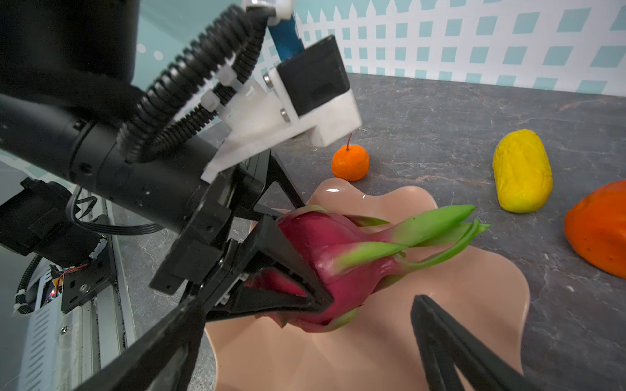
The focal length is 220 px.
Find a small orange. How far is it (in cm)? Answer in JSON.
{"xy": [350, 159], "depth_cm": 33.6}
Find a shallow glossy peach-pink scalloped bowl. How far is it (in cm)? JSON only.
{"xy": [364, 357], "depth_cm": 19.0}
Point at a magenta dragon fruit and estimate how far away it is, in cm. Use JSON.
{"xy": [359, 262], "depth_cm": 14.9}
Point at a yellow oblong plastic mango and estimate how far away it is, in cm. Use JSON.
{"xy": [522, 171], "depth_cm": 24.3}
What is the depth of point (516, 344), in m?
0.142
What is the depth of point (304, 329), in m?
0.152
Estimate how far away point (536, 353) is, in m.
0.175
